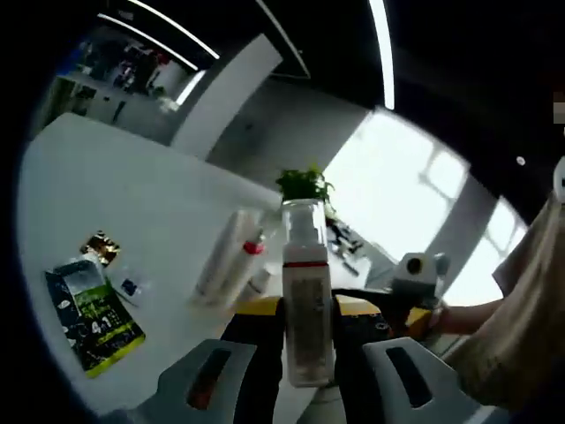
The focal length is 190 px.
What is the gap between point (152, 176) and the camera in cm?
46.2

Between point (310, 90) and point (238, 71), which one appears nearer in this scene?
point (238, 71)

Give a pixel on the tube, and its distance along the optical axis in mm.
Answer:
(222, 256), 228 mm

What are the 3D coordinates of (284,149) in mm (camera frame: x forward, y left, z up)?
(2717, 243, 1032)

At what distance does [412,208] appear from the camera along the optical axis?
2.071 m

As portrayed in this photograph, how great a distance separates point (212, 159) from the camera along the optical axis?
3.060 m

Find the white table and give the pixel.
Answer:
(132, 185)

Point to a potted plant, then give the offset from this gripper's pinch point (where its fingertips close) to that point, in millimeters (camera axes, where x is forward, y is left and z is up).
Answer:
[305, 185], offset (923, -27, 229)

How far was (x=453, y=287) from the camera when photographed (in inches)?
67.27

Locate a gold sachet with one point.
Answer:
(99, 247)

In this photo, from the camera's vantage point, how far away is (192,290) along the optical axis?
0.269m

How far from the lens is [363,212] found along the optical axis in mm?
2304

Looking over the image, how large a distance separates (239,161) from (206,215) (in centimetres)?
269.8

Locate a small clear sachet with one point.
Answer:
(131,287)

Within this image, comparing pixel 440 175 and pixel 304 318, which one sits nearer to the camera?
pixel 304 318

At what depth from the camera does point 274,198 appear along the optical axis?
1.471 m

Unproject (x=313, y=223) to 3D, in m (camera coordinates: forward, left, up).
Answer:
(0.114, -0.008, -0.003)

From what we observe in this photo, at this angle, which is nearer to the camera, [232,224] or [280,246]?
[232,224]

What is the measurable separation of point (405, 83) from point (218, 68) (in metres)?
2.603

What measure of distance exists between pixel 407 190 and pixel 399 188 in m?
0.111

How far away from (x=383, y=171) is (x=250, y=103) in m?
2.604

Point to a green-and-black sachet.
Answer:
(88, 309)

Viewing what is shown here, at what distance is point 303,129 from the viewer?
2.642 m
